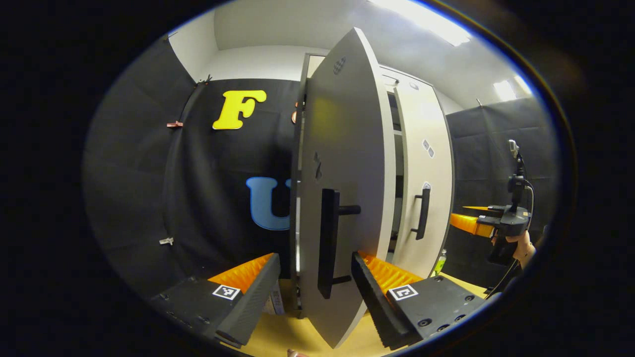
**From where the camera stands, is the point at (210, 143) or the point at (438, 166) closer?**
the point at (438, 166)

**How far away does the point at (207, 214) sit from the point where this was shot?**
72.8 cm

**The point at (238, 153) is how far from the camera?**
82.0 cm

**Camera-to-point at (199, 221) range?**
70.3 cm

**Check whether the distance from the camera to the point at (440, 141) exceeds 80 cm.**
no

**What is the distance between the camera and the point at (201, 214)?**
71.2 cm

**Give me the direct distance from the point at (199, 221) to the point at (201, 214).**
5.5 cm

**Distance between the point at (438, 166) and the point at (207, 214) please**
109.4 cm

